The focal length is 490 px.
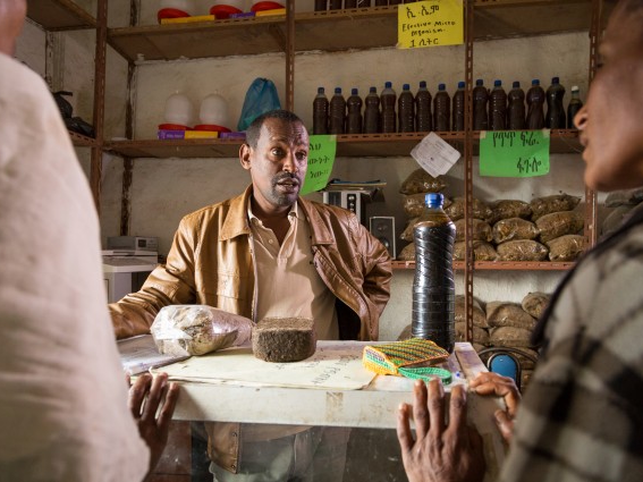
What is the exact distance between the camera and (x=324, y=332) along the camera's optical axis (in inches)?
60.7

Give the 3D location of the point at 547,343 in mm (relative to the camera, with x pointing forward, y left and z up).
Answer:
(388, -179, -81)

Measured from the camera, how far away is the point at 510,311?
227cm

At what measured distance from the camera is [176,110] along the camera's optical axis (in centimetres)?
254

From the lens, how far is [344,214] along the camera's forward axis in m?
1.74

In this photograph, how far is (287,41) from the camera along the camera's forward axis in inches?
88.5

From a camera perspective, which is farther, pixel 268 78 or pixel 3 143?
pixel 268 78

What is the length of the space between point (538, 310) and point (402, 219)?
0.77 m

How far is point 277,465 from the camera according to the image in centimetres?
93

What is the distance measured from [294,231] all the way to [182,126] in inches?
47.4

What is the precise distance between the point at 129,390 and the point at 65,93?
1.83 metres

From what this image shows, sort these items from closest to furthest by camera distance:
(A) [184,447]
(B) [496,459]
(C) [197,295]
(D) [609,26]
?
(D) [609,26] < (B) [496,459] < (A) [184,447] < (C) [197,295]

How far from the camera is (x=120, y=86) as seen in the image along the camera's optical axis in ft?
9.29

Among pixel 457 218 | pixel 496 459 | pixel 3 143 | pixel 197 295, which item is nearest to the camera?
pixel 3 143

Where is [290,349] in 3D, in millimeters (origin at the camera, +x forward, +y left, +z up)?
(846, 52, -187)

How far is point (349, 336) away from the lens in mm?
1556

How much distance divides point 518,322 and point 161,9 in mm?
2280

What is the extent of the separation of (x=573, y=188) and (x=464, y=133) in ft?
2.42

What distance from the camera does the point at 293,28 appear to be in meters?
2.26

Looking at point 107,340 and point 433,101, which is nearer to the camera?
point 107,340

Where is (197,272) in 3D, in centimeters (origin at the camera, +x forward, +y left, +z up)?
(150, 37, -10)

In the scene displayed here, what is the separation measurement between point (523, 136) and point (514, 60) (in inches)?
24.3

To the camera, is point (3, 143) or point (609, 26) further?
point (609, 26)
